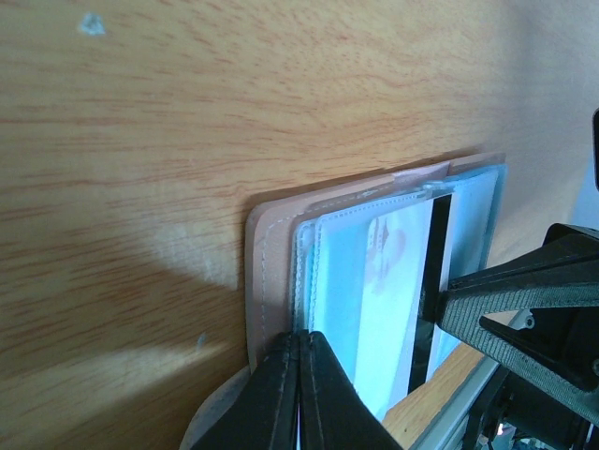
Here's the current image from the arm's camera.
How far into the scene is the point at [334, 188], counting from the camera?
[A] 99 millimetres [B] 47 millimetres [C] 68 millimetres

A

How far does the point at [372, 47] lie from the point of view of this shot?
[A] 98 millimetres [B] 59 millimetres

A

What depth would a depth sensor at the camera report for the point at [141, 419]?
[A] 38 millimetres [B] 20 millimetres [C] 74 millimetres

C

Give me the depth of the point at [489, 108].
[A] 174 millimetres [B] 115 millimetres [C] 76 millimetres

A

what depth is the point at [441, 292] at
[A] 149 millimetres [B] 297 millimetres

A

